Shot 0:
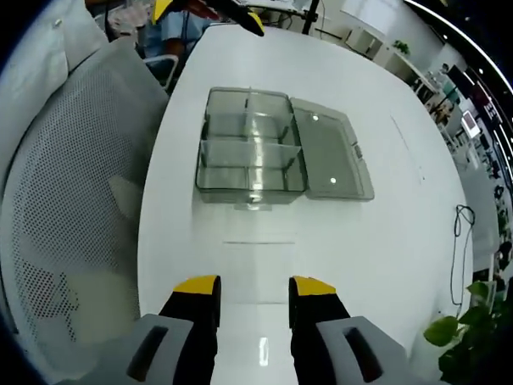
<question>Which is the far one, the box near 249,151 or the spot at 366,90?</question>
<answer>spot at 366,90</answer>
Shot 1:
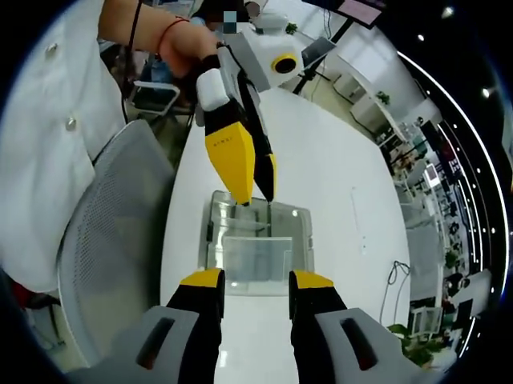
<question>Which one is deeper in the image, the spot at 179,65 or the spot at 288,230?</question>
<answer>spot at 288,230</answer>
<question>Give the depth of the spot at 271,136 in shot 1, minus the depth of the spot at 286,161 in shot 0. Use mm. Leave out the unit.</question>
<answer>276</answer>
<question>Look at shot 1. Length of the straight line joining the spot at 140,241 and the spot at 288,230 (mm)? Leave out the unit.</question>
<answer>298</answer>
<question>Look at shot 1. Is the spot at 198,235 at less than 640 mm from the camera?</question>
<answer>yes</answer>
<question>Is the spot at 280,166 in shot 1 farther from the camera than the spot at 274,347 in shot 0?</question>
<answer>yes</answer>
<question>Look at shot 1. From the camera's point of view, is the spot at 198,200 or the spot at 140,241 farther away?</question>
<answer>spot at 198,200</answer>
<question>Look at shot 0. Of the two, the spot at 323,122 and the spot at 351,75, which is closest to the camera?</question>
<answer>spot at 323,122</answer>
